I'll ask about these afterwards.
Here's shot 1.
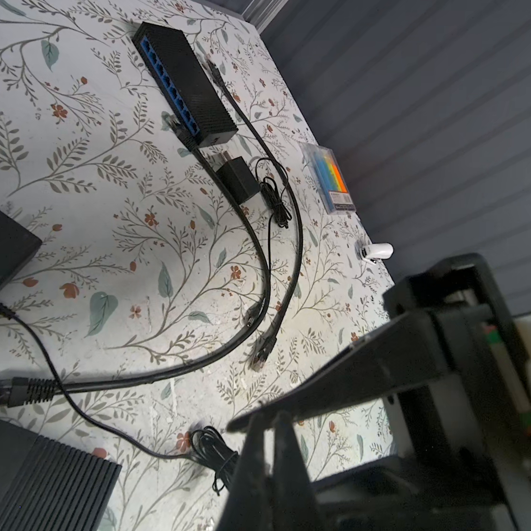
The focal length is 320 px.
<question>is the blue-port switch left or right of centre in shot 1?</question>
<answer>left</answer>
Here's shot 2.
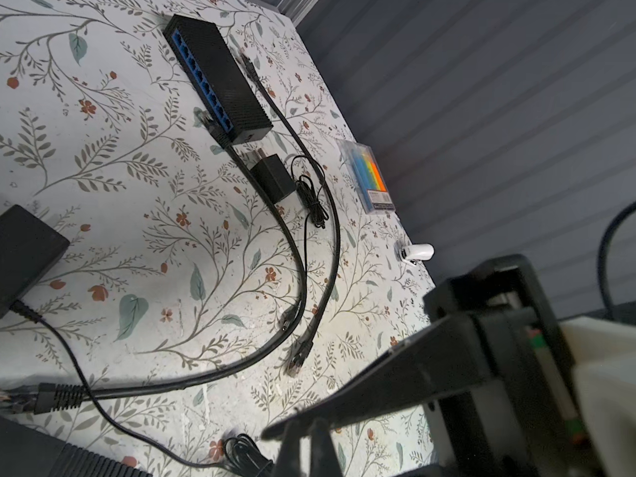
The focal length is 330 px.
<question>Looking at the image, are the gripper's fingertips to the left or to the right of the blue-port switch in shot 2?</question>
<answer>right</answer>
